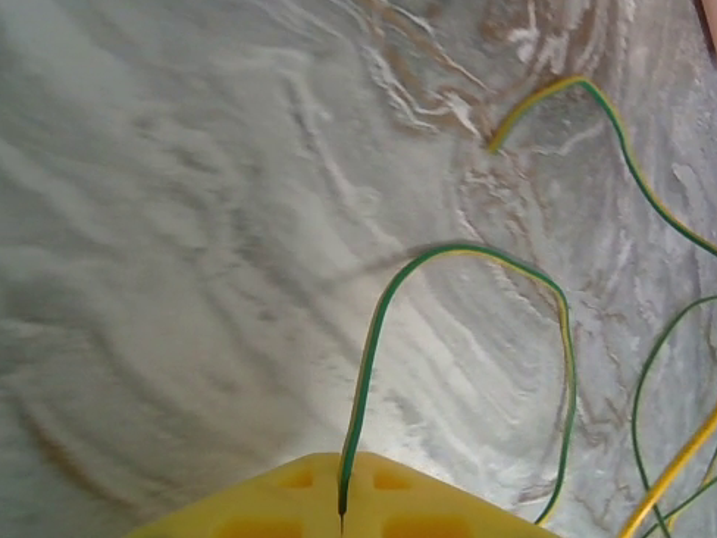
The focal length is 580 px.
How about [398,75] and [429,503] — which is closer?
[429,503]

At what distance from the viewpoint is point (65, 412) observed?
0.072 meters

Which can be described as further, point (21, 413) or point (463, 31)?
point (463, 31)

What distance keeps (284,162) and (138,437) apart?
4.5cm

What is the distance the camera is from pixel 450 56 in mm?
103

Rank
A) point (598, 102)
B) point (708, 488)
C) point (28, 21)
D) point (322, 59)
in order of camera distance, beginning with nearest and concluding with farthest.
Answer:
point (28, 21) → point (322, 59) → point (598, 102) → point (708, 488)

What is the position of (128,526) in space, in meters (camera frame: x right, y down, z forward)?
(-0.034, 0.038, 0.082)

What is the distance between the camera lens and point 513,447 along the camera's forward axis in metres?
0.151

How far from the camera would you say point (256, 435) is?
0.094m

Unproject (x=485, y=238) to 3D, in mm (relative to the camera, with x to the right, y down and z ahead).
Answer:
(27, -6, 123)

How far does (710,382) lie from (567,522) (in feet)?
0.356

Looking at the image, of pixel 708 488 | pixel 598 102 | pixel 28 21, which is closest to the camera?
pixel 28 21

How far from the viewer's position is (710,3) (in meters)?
0.155

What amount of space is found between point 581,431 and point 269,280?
0.418 ft

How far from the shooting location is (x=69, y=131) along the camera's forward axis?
0.065m

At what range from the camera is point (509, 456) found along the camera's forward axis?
15.0 cm

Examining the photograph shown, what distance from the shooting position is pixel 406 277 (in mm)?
109

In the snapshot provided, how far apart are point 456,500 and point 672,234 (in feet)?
0.487

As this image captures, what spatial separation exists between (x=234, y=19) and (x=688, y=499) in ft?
0.951

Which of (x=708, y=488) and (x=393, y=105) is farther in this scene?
(x=708, y=488)

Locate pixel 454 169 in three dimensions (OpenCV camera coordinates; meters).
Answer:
(0.018, -0.019, 0.111)

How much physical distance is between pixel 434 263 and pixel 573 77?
55 mm

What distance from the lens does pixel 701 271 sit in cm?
21.1
